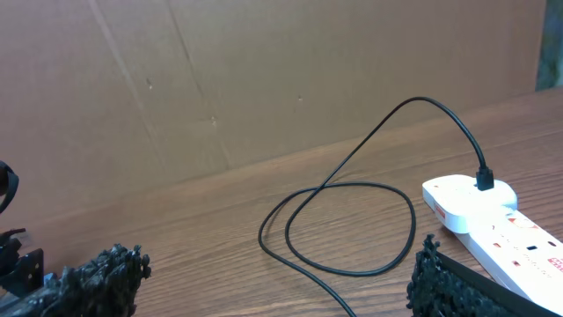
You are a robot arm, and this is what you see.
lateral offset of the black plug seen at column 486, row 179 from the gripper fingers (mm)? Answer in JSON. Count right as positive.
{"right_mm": 228}
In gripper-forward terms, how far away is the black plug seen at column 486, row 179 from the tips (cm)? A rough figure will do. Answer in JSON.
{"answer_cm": 21}
